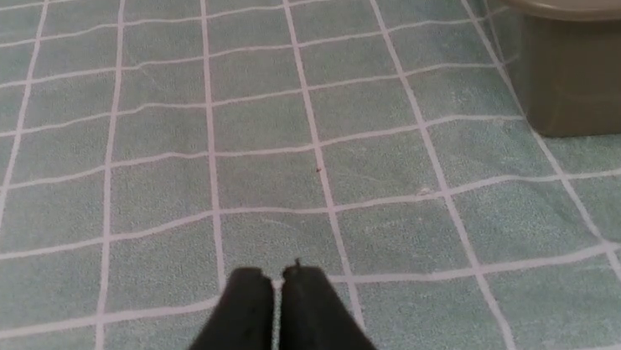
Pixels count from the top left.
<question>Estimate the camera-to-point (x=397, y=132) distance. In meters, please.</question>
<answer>0.343</answer>
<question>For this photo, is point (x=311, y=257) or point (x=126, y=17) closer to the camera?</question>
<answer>point (x=311, y=257)</answer>
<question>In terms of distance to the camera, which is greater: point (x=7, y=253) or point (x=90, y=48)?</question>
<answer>point (x=90, y=48)</answer>
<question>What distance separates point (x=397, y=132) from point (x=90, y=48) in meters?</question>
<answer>0.178</answer>
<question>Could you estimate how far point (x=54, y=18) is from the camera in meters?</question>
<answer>0.431</answer>
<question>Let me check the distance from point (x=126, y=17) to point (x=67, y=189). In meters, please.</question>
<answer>0.137</answer>
